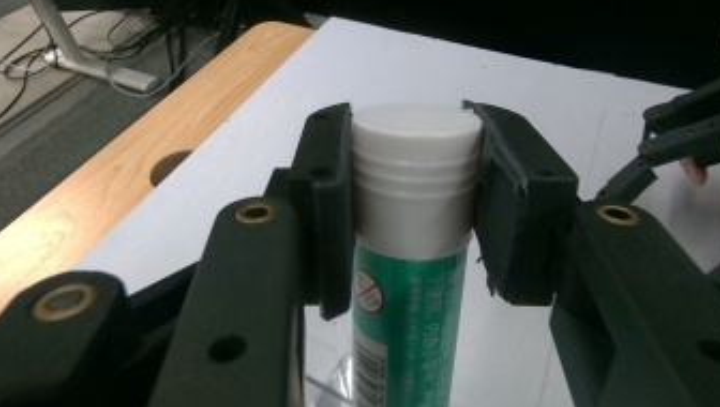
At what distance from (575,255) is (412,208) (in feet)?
0.102

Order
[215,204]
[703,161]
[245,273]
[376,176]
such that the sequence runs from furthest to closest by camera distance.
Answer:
[215,204]
[703,161]
[376,176]
[245,273]

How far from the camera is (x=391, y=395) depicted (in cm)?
10.8

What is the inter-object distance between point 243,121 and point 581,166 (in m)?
0.288

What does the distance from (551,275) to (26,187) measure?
4.954 ft

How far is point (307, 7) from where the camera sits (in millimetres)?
1287

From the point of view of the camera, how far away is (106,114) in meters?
1.465

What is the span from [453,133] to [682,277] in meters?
0.044

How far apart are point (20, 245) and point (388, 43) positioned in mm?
375

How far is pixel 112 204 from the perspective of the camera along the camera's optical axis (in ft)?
1.253

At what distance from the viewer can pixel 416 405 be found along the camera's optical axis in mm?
109

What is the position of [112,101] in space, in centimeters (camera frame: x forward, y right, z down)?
(150.8, -79.2, -32.7)

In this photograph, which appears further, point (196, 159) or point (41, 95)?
point (41, 95)

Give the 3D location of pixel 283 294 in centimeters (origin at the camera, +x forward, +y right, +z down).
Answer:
(6.2, -1.0, 1.2)

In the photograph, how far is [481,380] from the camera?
0.254m

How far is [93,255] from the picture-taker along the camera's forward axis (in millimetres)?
328

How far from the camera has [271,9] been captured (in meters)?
1.416

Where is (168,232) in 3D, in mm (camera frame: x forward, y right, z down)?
(339, -137, 20)

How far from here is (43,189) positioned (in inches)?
49.85

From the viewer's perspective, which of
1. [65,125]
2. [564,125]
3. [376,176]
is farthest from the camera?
[65,125]

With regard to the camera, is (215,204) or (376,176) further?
(215,204)

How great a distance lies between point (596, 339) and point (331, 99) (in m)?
0.384

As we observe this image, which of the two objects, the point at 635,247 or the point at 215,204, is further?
the point at 215,204
